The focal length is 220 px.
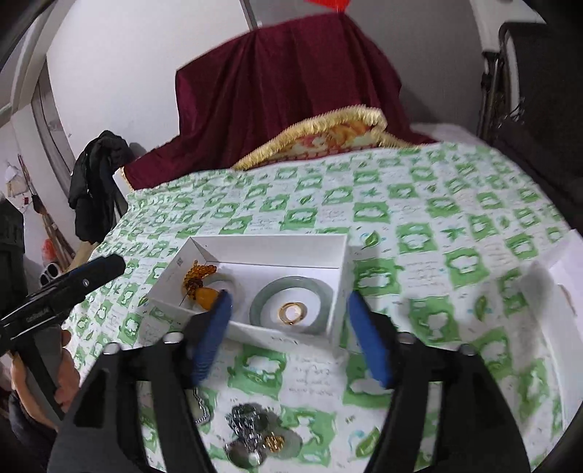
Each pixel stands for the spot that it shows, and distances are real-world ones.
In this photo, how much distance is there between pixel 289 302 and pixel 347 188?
0.20m

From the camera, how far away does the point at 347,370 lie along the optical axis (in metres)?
0.14

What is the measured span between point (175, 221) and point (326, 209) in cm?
29.4

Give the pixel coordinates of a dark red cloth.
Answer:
(287, 83)

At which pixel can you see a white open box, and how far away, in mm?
(255, 251), 231 mm

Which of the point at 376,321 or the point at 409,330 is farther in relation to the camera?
the point at 409,330

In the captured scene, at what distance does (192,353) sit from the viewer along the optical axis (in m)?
0.07

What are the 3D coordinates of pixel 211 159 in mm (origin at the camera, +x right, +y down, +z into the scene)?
(-179, -180, 468)

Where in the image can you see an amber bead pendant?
[207,298]

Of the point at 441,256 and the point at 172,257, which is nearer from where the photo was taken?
the point at 441,256

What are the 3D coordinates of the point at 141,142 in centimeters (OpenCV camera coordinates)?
(-74.5, -48.3, 86.6)

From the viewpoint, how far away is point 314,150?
0.45 metres

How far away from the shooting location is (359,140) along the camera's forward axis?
1.344ft

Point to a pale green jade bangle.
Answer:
(292,292)

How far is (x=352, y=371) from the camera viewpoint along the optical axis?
0.14 metres

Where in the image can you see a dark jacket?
(94, 189)

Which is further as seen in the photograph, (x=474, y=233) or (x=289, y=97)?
(x=289, y=97)

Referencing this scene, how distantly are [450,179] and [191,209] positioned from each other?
0.47 m

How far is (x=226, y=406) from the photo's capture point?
13.5cm

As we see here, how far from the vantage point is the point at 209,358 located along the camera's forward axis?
78 mm

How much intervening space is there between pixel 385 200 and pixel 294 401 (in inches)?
9.80

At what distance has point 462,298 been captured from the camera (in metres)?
0.14

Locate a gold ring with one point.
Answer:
[292, 313]
